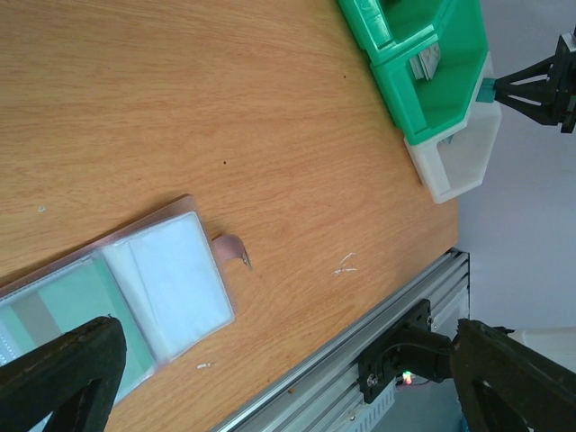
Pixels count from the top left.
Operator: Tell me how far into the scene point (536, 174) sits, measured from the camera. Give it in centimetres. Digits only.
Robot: 59.9
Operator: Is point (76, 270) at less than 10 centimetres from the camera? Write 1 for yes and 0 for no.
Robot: 0
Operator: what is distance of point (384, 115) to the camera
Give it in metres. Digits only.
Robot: 0.447
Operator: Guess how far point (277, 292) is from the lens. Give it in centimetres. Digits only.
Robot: 33.1
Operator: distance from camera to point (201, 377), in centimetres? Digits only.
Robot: 27.6
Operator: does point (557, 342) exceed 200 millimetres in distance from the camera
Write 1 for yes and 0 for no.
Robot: 1
